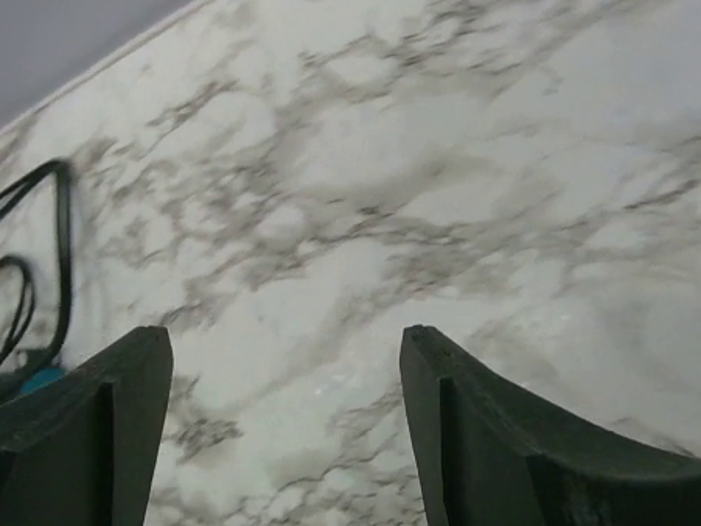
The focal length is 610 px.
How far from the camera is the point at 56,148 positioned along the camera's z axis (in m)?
0.573

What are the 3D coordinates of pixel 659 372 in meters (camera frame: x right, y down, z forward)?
(0.142, 0.050, 0.288)

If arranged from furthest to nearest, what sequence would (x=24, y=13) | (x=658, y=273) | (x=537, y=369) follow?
1. (x=24, y=13)
2. (x=537, y=369)
3. (x=658, y=273)

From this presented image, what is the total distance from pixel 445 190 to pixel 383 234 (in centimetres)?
4.6

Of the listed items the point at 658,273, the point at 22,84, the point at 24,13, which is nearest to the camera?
the point at 658,273

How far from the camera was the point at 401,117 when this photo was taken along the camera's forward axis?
1.213 ft

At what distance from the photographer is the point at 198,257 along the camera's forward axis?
45.6 centimetres

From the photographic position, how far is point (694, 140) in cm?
28.7

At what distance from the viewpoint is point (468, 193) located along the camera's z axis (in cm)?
34.4

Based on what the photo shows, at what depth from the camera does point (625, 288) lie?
0.298 metres

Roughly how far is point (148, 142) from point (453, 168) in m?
0.274

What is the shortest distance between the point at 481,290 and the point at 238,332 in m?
0.180

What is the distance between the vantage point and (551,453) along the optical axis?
0.073 meters

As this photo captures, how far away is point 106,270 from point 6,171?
213 millimetres

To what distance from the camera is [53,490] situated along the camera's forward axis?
79mm

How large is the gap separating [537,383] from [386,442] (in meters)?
0.097

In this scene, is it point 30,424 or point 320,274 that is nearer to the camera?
point 30,424

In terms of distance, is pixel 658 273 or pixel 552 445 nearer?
pixel 552 445

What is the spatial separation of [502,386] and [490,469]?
0.022 m

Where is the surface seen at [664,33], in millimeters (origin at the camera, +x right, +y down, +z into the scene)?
(148, -109, 296)

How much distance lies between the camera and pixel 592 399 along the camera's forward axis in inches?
11.93

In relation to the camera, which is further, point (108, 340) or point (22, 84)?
point (22, 84)

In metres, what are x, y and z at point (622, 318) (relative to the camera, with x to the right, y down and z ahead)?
(0.129, 0.026, 0.298)
